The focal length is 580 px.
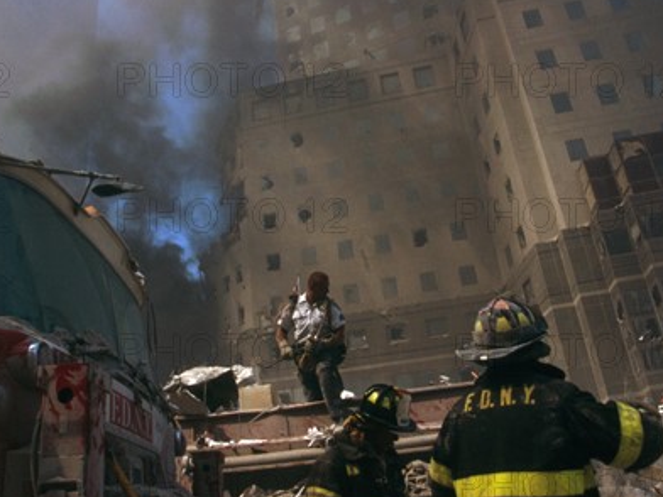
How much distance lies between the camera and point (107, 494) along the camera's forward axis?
2498 millimetres

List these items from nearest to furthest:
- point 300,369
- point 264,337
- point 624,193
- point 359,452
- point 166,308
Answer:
1. point 359,452
2. point 300,369
3. point 624,193
4. point 264,337
5. point 166,308

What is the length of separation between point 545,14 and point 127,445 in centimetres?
4102

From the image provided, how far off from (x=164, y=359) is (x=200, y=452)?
142 feet

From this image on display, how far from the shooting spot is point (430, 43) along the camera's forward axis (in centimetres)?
5059

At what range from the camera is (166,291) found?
52806mm

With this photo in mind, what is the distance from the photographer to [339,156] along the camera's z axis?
158 feet

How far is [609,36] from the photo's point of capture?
37.1 meters

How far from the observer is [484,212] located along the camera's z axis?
43129 mm

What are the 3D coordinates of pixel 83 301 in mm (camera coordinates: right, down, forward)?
(-1486, 320, 3366)

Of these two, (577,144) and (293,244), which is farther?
(293,244)

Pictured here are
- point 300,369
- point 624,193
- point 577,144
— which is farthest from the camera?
point 577,144

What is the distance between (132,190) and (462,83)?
4418 centimetres

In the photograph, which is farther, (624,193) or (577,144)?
(577,144)

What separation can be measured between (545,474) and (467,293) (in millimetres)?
40914

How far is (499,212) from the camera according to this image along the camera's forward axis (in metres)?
39.9

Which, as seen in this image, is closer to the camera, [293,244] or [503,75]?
[503,75]

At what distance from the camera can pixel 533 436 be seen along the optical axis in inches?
91.0

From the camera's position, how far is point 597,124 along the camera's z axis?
34231mm

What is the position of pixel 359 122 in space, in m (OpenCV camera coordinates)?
(2.26, -10.67, 49.77)

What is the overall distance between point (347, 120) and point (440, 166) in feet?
30.0

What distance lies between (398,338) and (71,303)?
3886 cm

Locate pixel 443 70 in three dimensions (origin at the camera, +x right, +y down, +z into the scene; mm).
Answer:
(9148, -14697, 49061)
